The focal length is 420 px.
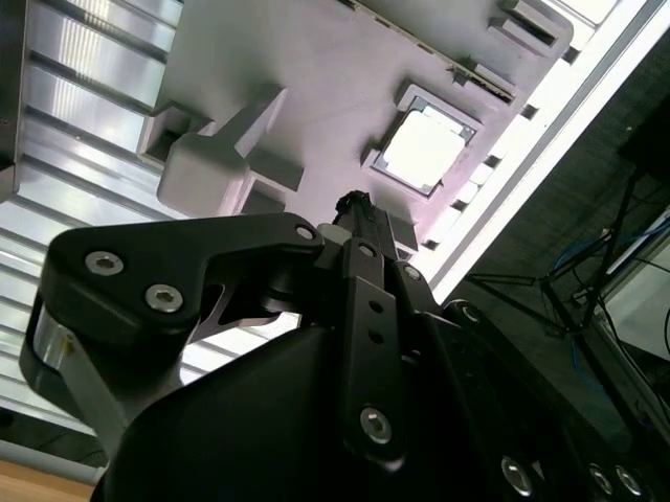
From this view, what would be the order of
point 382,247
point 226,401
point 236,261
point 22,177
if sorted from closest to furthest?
1. point 226,401
2. point 236,261
3. point 382,247
4. point 22,177

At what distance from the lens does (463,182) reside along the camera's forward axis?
30.1cm

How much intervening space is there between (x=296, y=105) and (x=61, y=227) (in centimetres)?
22.8

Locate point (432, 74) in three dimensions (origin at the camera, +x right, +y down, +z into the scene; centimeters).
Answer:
(6.3, -11.0, 26.3)

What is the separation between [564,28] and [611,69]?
0.058m

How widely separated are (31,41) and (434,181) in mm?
281

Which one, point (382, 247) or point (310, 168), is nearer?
point (382, 247)

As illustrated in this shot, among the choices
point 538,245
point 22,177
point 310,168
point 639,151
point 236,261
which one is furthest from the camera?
point 538,245

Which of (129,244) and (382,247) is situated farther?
(382,247)

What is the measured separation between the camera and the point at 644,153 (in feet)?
3.614

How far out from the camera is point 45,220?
341mm

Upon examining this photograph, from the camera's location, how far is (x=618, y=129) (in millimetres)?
1092

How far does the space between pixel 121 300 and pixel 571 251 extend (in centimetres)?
144.6

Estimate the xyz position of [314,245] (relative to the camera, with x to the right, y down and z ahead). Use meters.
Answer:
(-0.006, -0.001, 0.120)

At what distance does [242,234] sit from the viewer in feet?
0.341

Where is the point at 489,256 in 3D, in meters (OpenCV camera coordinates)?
(0.495, 0.029, 1.316)

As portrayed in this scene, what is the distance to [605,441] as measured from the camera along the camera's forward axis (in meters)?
0.091

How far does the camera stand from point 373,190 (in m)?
0.308

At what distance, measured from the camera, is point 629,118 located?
1076 millimetres

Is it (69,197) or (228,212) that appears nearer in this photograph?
(228,212)

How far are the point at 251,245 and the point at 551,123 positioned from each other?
0.855ft

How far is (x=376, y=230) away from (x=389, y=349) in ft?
0.250

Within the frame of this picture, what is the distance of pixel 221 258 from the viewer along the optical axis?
94mm
